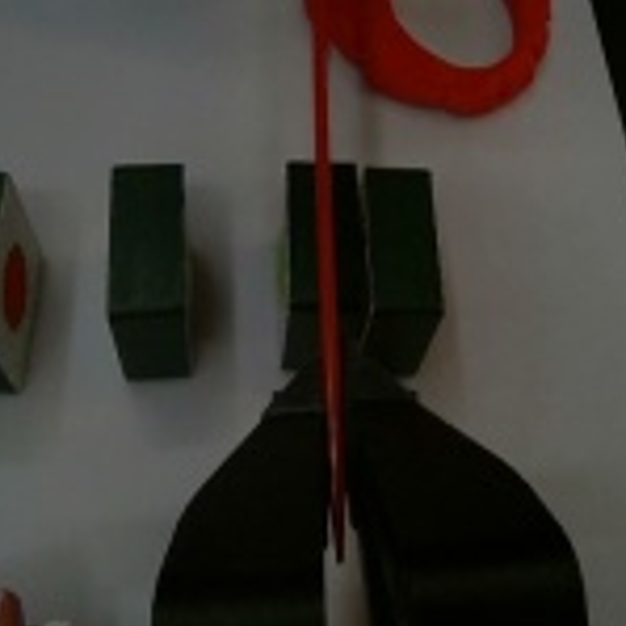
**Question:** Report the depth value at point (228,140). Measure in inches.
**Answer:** 9.1 inches.

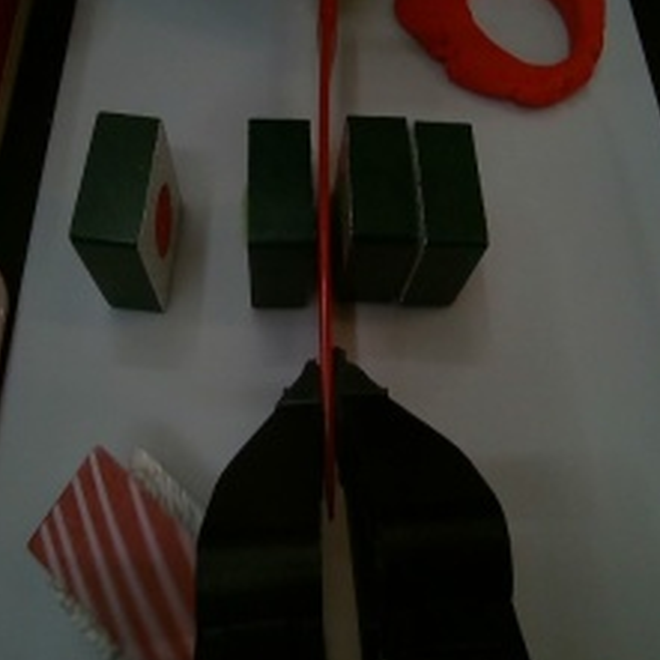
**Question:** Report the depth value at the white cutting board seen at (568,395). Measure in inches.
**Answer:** 6.9 inches.

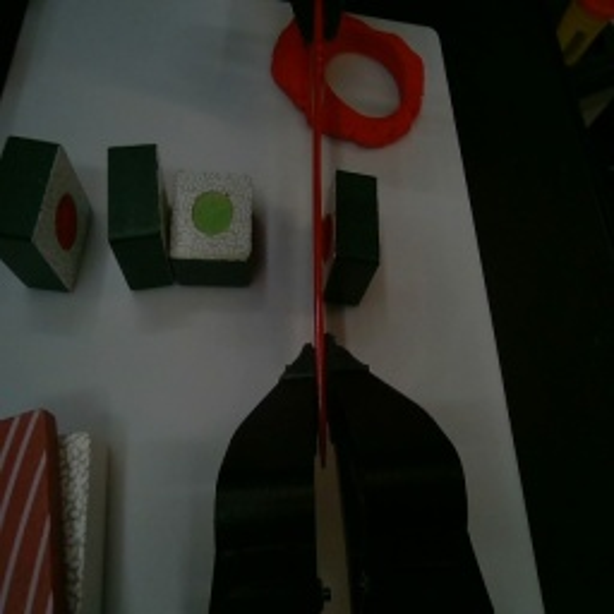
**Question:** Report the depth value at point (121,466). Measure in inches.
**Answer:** 5.9 inches.

